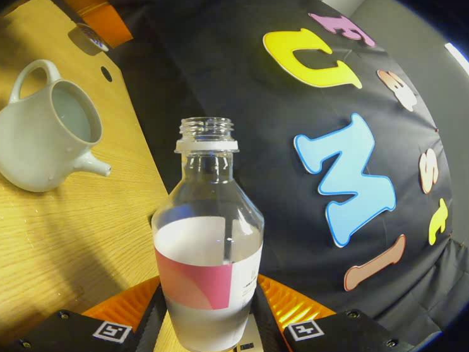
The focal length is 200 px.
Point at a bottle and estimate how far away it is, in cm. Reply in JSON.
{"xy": [207, 218], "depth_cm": 8.2}
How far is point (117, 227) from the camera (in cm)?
22.9
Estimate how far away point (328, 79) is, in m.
0.409
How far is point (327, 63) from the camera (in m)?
0.402
